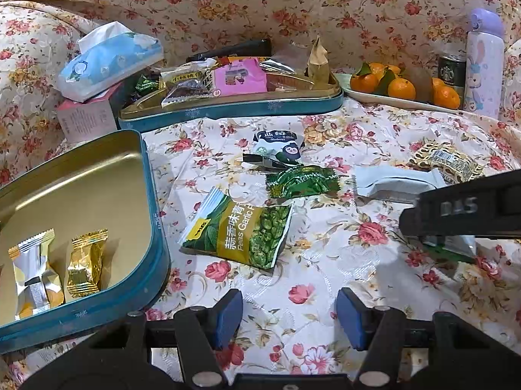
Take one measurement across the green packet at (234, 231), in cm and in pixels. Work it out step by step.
Actual size ≈ 3.7 cm
Endpoints: (228, 259), (241, 203)
Size in pixels = √((241 − 228)² + (259 − 203)²) = 57 px
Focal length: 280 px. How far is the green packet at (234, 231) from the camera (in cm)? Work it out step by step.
Depth = focal length × actual size / size in pixels = 280 × 3.7 / 57 = 18.2 cm
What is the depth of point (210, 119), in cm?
29.3
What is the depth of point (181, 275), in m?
0.173
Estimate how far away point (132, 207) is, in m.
0.217
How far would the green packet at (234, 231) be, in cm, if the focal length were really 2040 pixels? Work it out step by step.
Depth = focal length × actual size / size in pixels = 2040 × 3.7 / 57 = 132.4 cm
